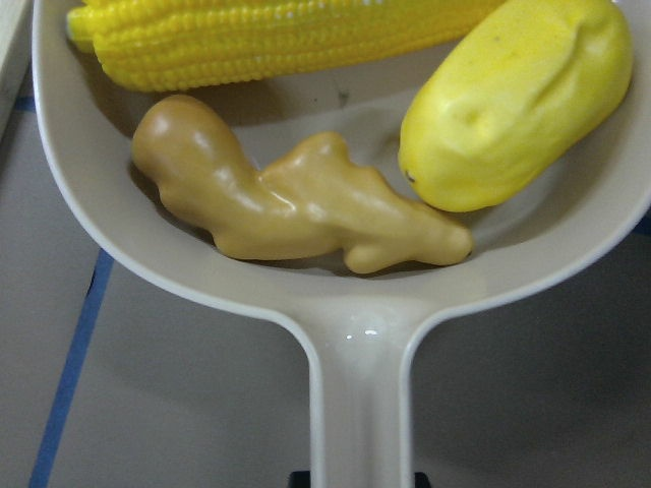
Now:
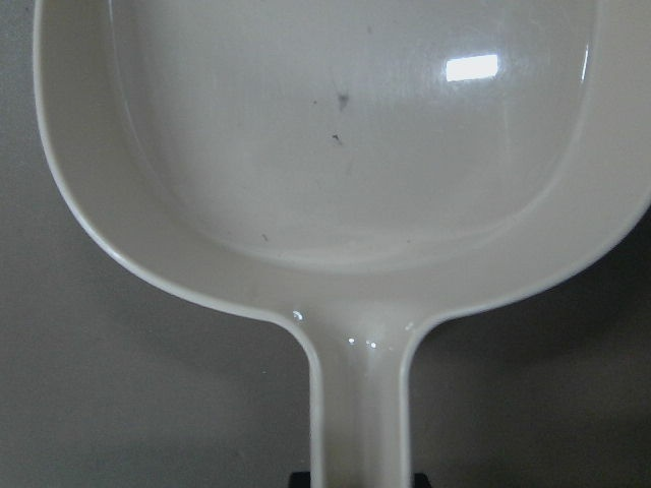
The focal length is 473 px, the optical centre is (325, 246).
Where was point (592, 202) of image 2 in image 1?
out of view
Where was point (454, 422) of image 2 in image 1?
out of view
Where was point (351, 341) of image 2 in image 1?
moved
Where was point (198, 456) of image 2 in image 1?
out of view
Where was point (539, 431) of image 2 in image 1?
out of view
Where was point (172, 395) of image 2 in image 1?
out of view
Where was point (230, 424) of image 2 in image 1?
out of view
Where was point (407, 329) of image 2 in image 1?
moved
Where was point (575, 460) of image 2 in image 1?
out of view
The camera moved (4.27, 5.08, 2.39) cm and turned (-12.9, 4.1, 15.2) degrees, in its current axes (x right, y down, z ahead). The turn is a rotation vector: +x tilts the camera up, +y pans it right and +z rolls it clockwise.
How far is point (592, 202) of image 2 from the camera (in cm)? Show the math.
Same point in image 1: out of view, so can't triangulate
Depth ~ 16.7 cm
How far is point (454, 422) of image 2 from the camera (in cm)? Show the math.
Same point in image 1: out of view, so can't triangulate
Depth ~ 22.6 cm
